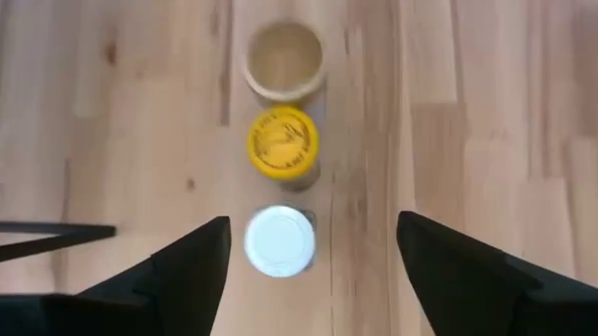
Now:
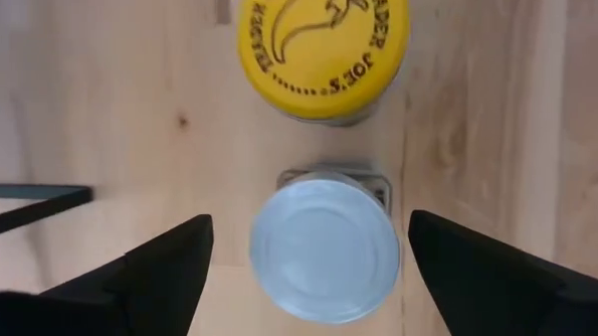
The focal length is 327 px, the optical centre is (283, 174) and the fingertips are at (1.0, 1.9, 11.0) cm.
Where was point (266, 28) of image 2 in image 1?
[260, 140]
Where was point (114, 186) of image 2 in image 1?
[131, 225]
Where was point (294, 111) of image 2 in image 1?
[269, 174]
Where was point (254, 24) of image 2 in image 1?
[254, 137]
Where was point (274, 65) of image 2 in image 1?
[262, 155]
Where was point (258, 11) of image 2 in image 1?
[256, 132]
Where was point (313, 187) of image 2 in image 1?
[277, 209]
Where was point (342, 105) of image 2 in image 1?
[290, 173]
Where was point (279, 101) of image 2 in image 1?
[263, 170]
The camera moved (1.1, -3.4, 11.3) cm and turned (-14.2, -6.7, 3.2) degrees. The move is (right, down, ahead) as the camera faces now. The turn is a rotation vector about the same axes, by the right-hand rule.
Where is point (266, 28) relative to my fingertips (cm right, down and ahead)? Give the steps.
Same point in image 1: (260, 140)
Lens distortion: small
Without the rotation = (260, 140) rotated by (14.2, 6.7, -3.2) degrees = (294, 55)
Shift in x = 294 - 266 = 28 px
Pixels from centre = 294 - 283 = 11 px
Depth = (focal length * move right - pixels from centre * move ahead) / shift = (327 * 1.1 - 11 * 11.3) / 28 = (359.7 - 124.3) / 28 = 235.4 / 28 = 8.4 cm
Right of the camera = (x - centre x) * depth / focal length = (266 - 283) * 8.4 / 327 = -0.4 cm
Down from the camera = (y - centre y) * depth / focal length = (28 - 174) * 8.4 / 327 = -3.8 cm
Offset = (right, down, depth) - fingertips = (-0.4, -3.8, 8.4) - (1.0, 1.9, 11.0) = (-1.4, -5.7, -2.6) cm
If I closed now, would that point be between the fingertips? no
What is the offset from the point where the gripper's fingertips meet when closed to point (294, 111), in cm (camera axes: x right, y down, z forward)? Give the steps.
Same point in image 1: (269, 174)
Lens distortion: small
Without the rotation = (269, 174) rotated by (14.2, 6.7, -3.2) degrees = (305, 91)
Shift in y = 91 - 111 = -20 px
Pixels from centre = 91 - 174 = -83 px
Depth = (focal length * move down - pixels from centre * move ahead) / shift = (327 * (-3.4) - (-83) * 11.3) / (-20) = (-1111.8 - (-937.9)) / (-20) = -173.9 / (-20) = 8.7 cm
Right of the camera = (x - centre x) * depth / focal length = (294 - 283) * 8.7 / 327 = 0.3 cm
Down from the camera = (y - centre y) * depth / focal length = (111 - 174) * 8.7 / 327 = -1.7 cm
Offset = (right, down, depth) - fingertips = (0.3, -1.7, 8.7) - (1.0, 1.9, 11.0) = (-0.7, -3.6, -2.3) cm
If I closed now, would that point be between the fingertips? no
